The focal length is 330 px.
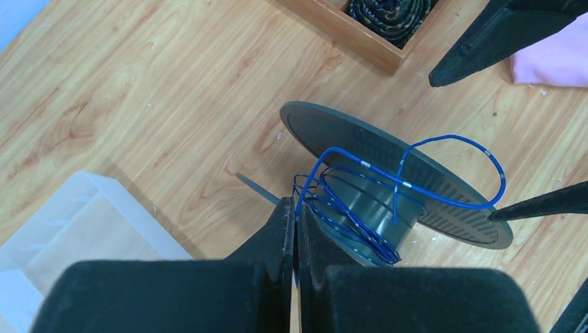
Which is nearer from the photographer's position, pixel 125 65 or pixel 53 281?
pixel 53 281

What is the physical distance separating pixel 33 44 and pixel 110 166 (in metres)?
0.20

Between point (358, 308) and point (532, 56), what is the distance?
0.43 meters

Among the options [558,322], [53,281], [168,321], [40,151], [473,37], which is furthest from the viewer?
[40,151]

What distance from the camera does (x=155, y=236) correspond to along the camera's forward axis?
0.34 metres

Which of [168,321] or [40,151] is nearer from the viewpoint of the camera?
[168,321]

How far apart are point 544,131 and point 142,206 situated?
468 mm

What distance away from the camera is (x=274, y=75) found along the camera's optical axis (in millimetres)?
396

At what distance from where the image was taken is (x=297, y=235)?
0.11 metres

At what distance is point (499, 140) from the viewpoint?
14.50 inches

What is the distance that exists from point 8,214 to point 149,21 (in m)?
0.29

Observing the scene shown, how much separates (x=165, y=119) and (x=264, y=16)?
0.18m

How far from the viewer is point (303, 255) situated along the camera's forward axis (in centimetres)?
8.7

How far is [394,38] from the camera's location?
352 millimetres

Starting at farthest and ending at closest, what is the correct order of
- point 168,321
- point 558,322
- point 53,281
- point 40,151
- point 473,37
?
point 40,151 > point 53,281 > point 558,322 > point 473,37 > point 168,321

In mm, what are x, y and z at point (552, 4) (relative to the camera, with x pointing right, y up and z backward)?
(101, 63, -126)

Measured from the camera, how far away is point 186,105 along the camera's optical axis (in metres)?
0.40

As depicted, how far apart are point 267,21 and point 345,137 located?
0.856 feet

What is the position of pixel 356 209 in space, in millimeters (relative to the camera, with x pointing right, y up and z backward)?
(42, -29, -223)

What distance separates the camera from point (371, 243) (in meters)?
0.22

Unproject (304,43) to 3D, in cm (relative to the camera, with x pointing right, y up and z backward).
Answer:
(1.3, 14.9, -40.1)

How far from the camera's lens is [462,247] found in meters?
0.35

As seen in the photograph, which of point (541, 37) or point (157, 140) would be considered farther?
point (157, 140)
